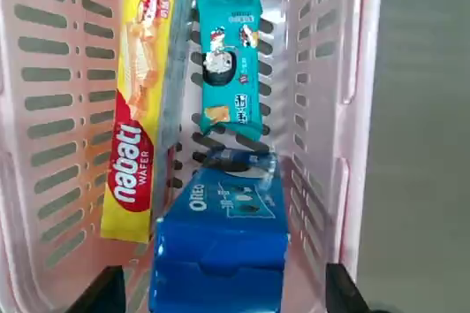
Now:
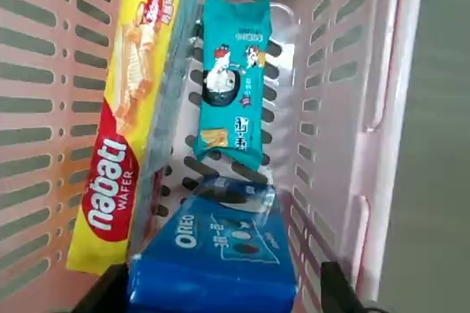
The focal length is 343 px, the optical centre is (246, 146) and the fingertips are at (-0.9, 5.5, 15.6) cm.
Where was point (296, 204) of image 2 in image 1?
[295, 168]
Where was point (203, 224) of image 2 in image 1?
[212, 191]
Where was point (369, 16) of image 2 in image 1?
[341, 2]
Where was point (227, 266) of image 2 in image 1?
[232, 222]
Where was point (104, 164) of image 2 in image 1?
[123, 146]
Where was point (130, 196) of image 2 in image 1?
[148, 172]
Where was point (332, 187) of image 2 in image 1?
[321, 151]
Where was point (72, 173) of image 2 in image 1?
[96, 156]
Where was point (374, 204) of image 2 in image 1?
[352, 165]
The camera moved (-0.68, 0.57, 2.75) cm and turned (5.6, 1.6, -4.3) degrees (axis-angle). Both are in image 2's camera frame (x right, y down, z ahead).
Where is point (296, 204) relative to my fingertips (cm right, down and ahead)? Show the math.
Same point in image 1: (295, 168)
Lens distortion: small
Without the rotation = (295, 168) rotated by (-5.6, -1.6, 4.3) degrees = (283, 205)
Shift in x = 283 − 296 = -13 px
Pixels from centre = 283 − 246 = 37 px
Depth = (focal length × move right − pixels from centre × move ahead) / shift = (343 × (-0.68) − 37 × 2.75) / (-13) = (-233.24 − 101.75) / (-13) = -334.99 / (-13) = 25.8 cm
Right of the camera = (x − centre x) × depth / focal length = (296 − 246) × 25.8 / 343 = 3.8 cm
Down from the camera = (y − centre y) × depth / focal length = (204 − 146) × 25.8 / 343 = 4.4 cm
Offset = (right, down, depth) − fingertips = (3.8, 4.4, 25.8) − (-0.9, 5.5, 15.6) = (4.7, -1.1, 10.2) cm
Between the fingers? no
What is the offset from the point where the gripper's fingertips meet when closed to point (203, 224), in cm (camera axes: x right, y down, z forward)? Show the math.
Same point in image 1: (212, 191)
Lens distortion: small
Without the rotation = (212, 191) rotated by (-5.6, -1.6, 4.3) degrees = (197, 223)
Shift in x = 197 − 203 = -6 px, too small to triangulate
Depth ≈ 16.6 cm
Right of the camera = (x − centre x) × depth / focal length = (203 − 246) × 16.6 / 343 = -2.1 cm
Down from the camera = (y − centre y) × depth / focal length = (224 − 146) × 16.6 / 343 = 3.8 cm
Offset = (right, down, depth) − fingertips = (-2.1, 3.8, 16.6) − (-0.9, 5.5, 15.6) = (-1.2, -1.7, 1.0) cm
Between the fingers? maybe
